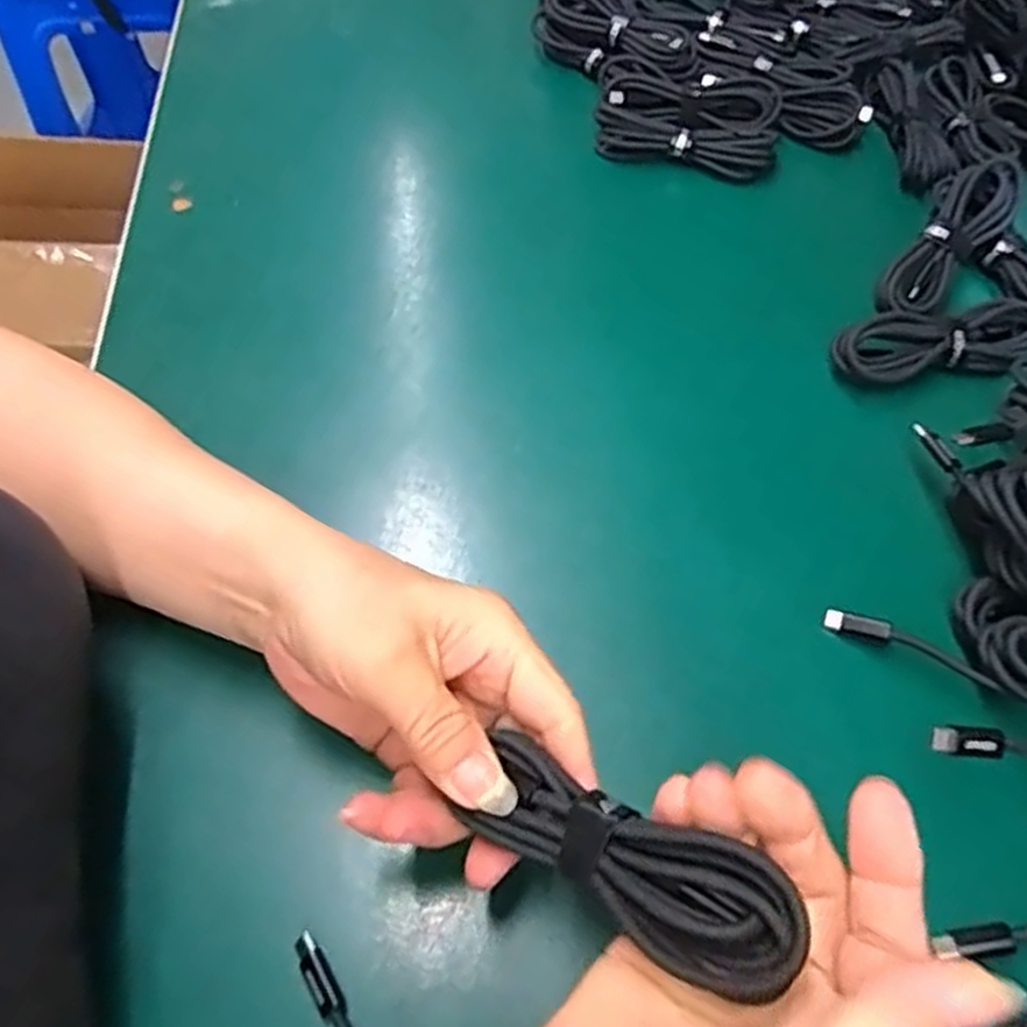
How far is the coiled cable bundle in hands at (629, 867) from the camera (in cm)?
23.9
